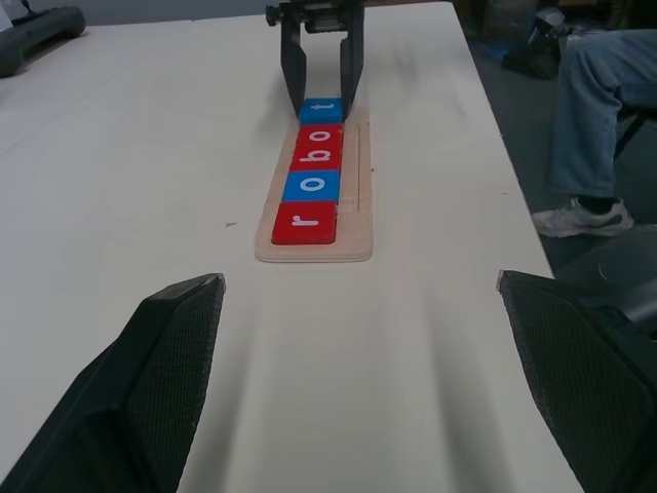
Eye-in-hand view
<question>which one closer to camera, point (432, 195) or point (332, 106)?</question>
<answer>Point (432, 195).</answer>
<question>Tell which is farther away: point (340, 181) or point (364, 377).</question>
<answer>Point (340, 181).</answer>
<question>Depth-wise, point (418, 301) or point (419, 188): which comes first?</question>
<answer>Point (418, 301).</answer>
